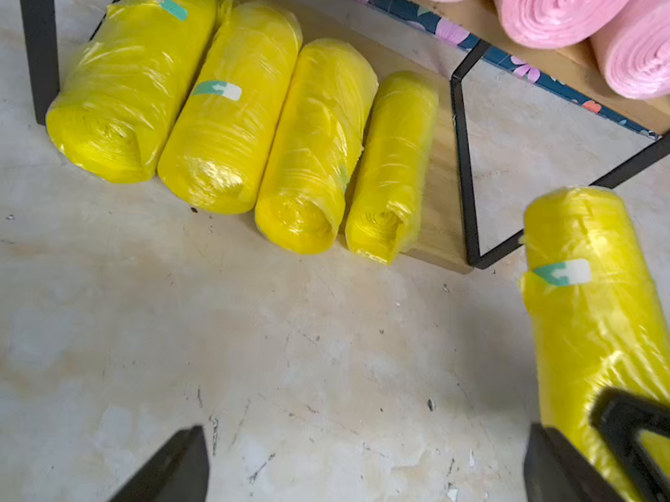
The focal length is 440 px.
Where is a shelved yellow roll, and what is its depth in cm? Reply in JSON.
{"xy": [315, 153], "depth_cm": 24.9}
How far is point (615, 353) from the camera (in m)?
0.169
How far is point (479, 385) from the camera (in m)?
0.301
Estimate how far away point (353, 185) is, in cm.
29.1
